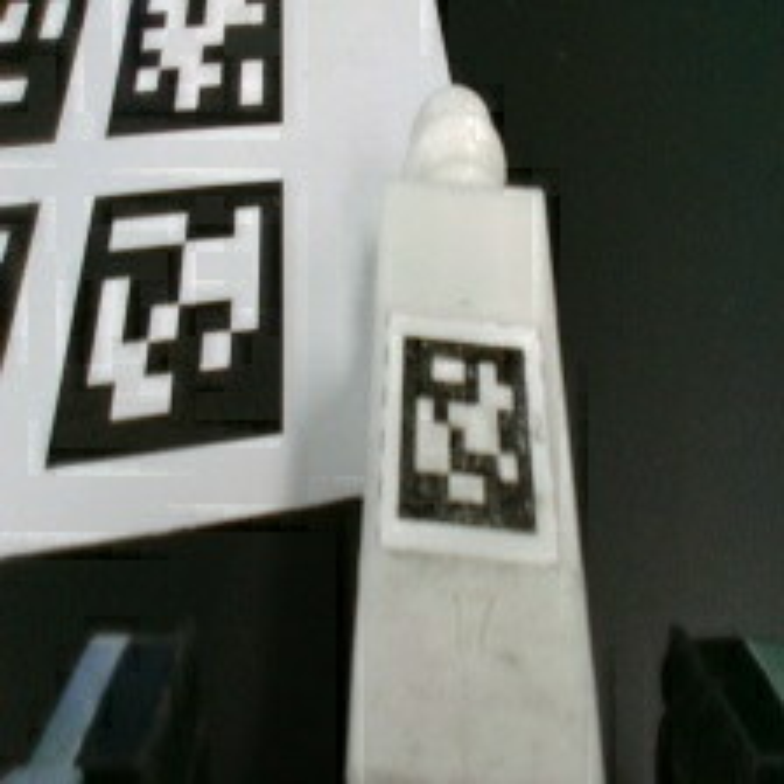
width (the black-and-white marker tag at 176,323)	1.9 in
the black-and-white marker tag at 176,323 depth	5.1 in
